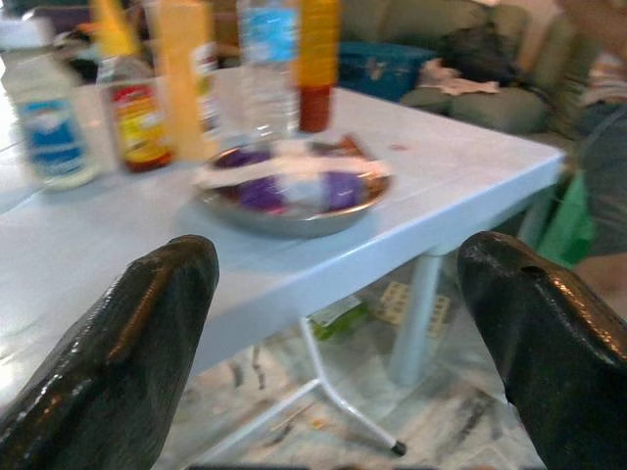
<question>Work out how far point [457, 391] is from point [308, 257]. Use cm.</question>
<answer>91.8 cm</answer>
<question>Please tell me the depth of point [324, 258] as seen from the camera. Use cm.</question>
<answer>32.2 cm</answer>
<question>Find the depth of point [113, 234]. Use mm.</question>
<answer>353 mm</answer>
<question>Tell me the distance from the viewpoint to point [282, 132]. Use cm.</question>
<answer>54.0 cm</answer>
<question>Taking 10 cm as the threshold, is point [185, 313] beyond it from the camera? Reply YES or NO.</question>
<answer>NO</answer>
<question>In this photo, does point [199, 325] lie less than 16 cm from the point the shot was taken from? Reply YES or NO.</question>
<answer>YES</answer>
